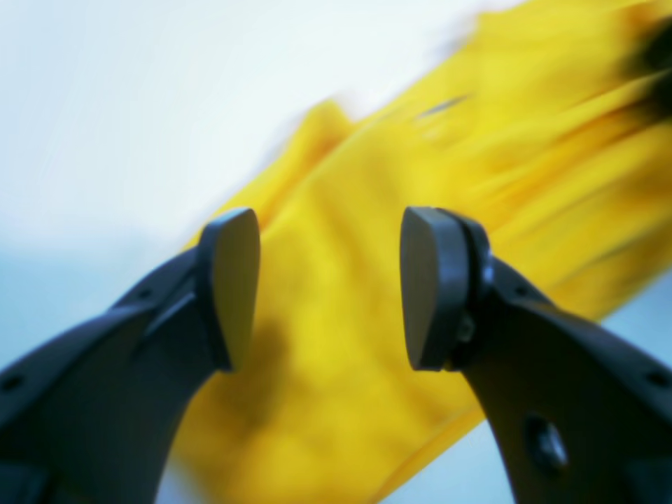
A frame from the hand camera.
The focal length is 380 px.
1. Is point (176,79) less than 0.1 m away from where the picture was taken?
no
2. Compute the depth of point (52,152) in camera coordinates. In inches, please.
8.8 in
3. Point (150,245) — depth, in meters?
0.215 m
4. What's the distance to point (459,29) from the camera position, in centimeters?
21.9 cm
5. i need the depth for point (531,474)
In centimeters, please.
7.0 cm
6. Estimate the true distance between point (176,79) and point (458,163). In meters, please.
0.172 m
